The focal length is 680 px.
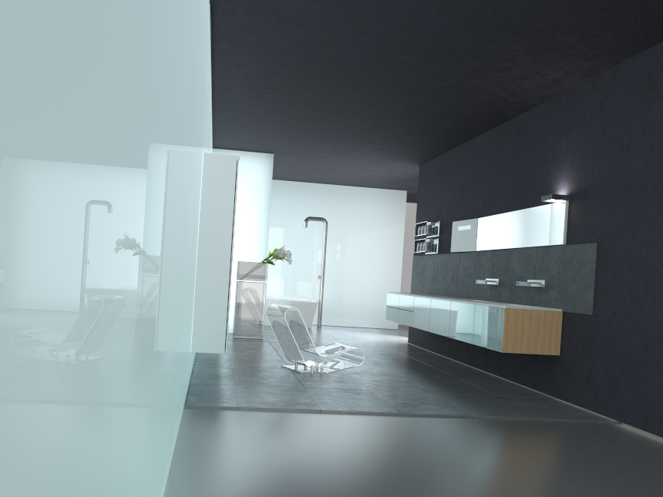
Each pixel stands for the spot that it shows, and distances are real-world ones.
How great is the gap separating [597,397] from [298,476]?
433 centimetres

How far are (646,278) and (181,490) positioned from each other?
5.01 metres

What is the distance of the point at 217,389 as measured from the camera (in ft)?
23.9

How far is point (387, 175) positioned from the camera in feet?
53.4

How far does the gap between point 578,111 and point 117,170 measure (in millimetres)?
7895

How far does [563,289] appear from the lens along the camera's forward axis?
27.2 feet

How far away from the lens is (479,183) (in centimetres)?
1130

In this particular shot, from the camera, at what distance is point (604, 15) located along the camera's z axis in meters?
6.32

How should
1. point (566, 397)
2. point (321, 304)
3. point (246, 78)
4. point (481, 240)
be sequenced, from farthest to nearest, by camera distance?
point (321, 304) > point (481, 240) > point (246, 78) > point (566, 397)

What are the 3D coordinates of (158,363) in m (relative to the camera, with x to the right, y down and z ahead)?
(-0.71, 0.47, 2.77)

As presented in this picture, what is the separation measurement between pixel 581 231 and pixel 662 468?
11.1 ft

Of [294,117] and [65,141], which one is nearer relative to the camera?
[65,141]

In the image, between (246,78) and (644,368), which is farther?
(246,78)

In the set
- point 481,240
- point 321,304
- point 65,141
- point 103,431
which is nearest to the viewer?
point 65,141

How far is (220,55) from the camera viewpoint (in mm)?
8036

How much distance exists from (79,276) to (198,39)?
3915 mm

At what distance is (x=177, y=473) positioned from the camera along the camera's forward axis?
13.9ft

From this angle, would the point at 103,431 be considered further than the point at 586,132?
No

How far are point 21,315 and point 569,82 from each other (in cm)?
847

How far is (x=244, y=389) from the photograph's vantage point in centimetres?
740

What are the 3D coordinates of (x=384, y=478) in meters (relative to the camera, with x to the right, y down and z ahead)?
(0.35, 1.52, 4.47)

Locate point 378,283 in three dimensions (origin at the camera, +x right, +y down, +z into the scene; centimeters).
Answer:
(128, 96, 1845)

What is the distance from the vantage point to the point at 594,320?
762cm
